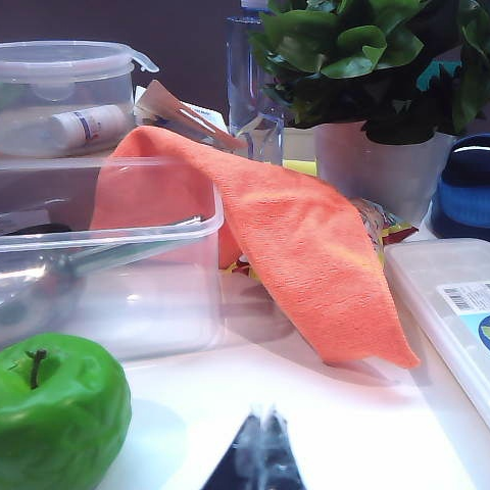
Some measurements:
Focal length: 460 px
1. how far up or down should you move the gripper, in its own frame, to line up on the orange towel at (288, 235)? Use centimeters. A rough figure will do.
down 9
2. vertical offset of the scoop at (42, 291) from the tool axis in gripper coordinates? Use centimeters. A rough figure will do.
down 10
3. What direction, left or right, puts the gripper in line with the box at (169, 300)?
left
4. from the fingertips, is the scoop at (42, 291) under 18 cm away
No
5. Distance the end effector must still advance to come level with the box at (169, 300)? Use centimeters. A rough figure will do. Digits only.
18
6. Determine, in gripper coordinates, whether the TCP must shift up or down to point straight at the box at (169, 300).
down
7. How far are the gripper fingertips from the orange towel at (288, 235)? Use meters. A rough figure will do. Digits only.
0.24
